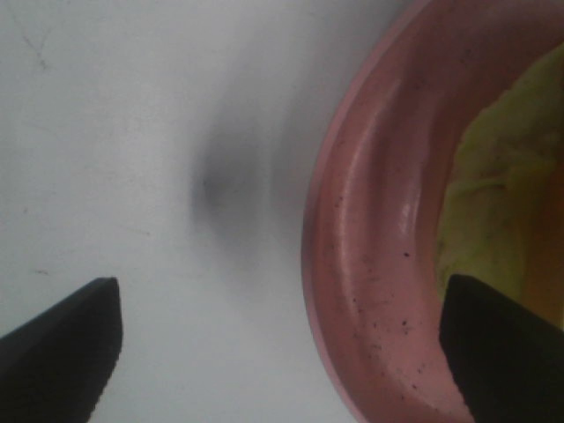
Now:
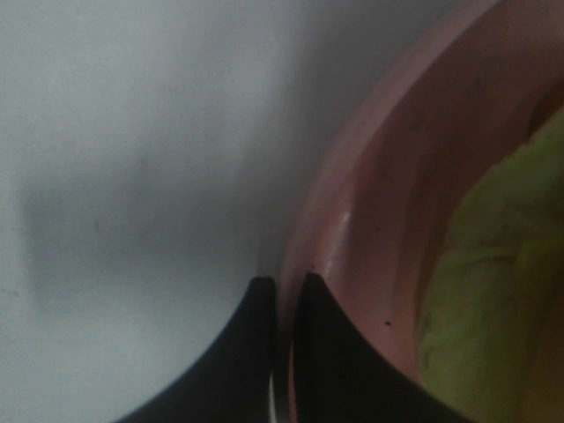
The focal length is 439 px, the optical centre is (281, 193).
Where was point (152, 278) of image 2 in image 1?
[244, 230]
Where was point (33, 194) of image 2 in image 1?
[166, 163]
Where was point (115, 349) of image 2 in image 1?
[216, 284]
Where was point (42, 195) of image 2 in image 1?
[173, 164]
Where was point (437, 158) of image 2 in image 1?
[460, 132]
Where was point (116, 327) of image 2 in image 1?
[217, 267]
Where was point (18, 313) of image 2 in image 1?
[150, 251]
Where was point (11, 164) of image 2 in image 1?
[154, 142]
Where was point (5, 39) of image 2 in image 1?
[156, 57]
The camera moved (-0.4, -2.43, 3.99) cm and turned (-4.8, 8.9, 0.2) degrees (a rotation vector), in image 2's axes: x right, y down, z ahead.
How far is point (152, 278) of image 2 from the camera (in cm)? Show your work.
Match in image 1: (244, 230)
Lens distortion: small
With the camera's turn undone = (244, 230) rotated by (4.8, -8.9, -0.2) degrees = (174, 194)
Shift in y = 194 − 278 = -84 px
Pixels from centre = 194 − 193 = 1 px
Depth = (focal length × move down − pixels from centre × move ahead) ÷ shift = (439 × (-2.43) − 1 × 3.99) ÷ (-84) = (-1066.77 − 3.99) ÷ (-84) = -1070.76 ÷ (-84) = 12.7 cm
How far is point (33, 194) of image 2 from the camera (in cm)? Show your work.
Match in image 1: (166, 163)
Lens distortion: small
With the camera's turn undone = (166, 163) rotated by (4.8, -8.9, -0.2) degrees = (88, 123)
Shift in y = 123 − 194 = -71 px
Pixels from centre = 123 − 193 = -70 px
Depth = (focal length × move down − pixels from centre × move ahead) ÷ shift = (439 × (-2.43) − (-70) × 3.99) ÷ (-71) = (-1066.77 − (-279.3)) ÷ (-71) = -787.47 ÷ (-71) = 11.1 cm
